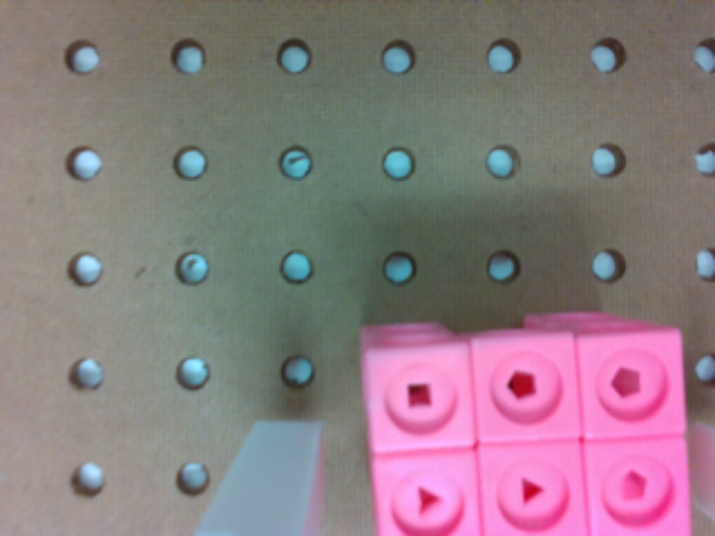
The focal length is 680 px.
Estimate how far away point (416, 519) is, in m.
0.126
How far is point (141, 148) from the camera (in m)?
0.164
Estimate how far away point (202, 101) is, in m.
0.164
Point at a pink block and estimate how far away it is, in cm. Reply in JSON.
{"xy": [637, 479], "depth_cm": 13.0}
